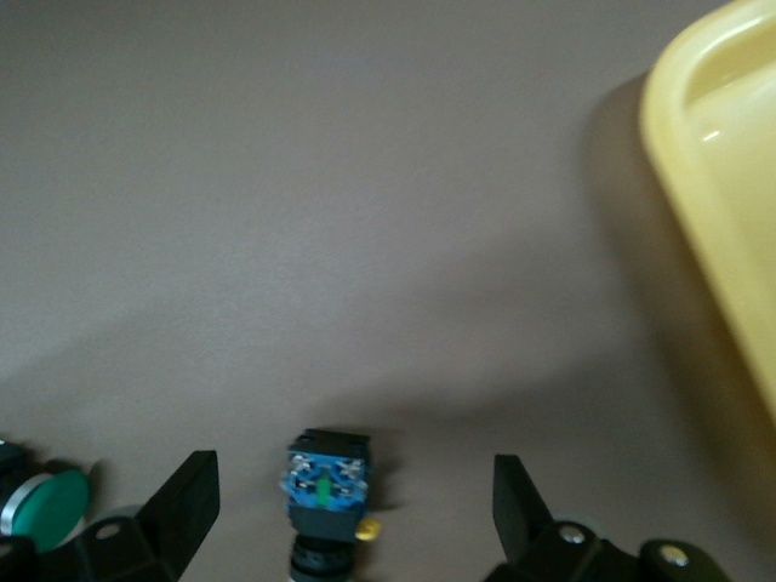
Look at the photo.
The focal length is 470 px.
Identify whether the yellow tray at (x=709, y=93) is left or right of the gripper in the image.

Right.

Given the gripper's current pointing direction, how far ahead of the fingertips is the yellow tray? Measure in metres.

0.054 meters.

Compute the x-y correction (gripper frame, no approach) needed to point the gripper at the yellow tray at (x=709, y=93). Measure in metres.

Right 0.150 meters, then up 0.141 meters.

